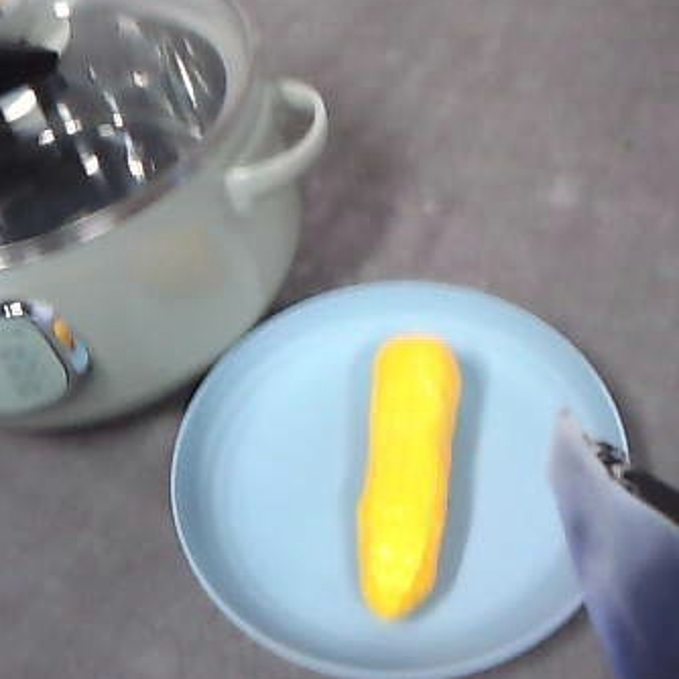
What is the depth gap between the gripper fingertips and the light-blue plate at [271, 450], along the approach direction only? 26.3 cm
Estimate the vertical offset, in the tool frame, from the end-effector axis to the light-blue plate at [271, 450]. 16.2 cm down
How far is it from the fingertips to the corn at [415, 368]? 28.6 cm
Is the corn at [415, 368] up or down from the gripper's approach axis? down
